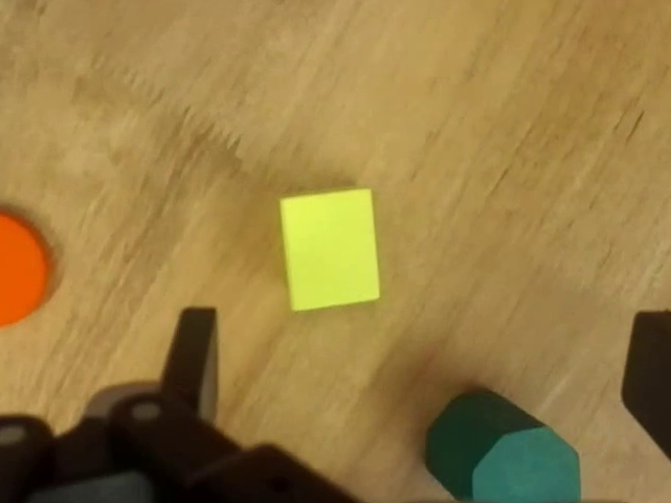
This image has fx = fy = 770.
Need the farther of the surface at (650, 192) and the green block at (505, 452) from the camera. surface at (650, 192)
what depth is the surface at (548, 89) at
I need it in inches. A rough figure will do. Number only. 11
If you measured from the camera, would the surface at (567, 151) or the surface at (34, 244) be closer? surface at (34, 244)
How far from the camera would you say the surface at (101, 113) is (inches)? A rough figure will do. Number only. 9
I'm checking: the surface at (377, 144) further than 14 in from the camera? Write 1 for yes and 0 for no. 0
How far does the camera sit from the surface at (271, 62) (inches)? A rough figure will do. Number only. 10
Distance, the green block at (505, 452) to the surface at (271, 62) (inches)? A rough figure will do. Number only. 6
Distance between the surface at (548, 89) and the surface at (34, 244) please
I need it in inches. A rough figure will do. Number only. 7
